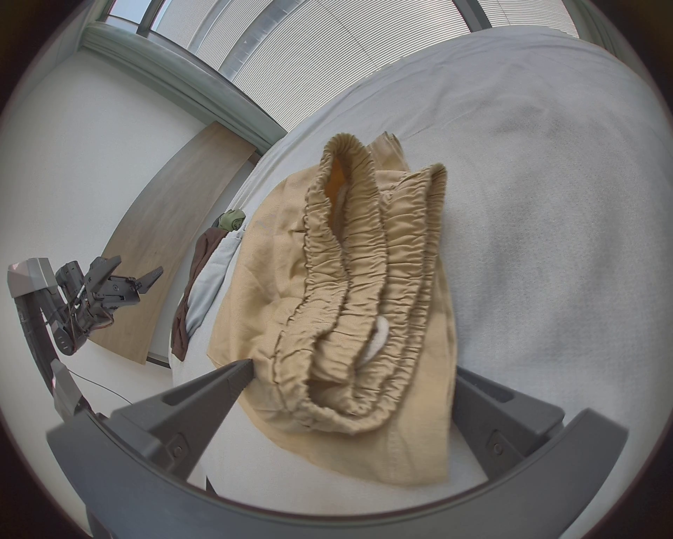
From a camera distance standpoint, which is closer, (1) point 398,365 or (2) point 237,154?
(1) point 398,365

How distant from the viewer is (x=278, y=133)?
3.419 ft

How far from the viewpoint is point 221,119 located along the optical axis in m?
0.897

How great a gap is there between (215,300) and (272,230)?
12.50 inches

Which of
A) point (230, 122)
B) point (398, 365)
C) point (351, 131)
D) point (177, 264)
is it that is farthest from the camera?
point (230, 122)

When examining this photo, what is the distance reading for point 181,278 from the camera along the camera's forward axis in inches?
29.26

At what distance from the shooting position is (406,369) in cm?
7.1

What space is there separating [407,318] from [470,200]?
0.266 ft

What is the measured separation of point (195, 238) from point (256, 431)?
3.382 feet

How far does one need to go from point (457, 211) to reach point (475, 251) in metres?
0.030

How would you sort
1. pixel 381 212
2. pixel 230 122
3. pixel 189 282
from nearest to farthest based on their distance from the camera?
pixel 381 212, pixel 189 282, pixel 230 122

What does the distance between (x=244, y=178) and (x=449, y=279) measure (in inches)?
53.57

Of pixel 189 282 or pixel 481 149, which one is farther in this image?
pixel 189 282

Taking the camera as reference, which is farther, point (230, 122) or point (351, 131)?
point (230, 122)

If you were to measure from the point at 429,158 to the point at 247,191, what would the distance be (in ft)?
2.452

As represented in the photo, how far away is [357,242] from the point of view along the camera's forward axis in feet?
0.314

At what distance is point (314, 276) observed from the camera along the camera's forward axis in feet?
0.343

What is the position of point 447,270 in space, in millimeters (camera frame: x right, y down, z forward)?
(59, 0, 87)

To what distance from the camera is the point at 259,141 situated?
1078 mm

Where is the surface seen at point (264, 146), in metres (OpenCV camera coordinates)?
(-0.519, -0.896, 1.112)

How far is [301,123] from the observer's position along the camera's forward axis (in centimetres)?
88.4

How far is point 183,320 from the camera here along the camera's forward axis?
1.249 feet

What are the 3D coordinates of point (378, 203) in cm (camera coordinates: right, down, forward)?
(2.3, -3.5, 9.1)
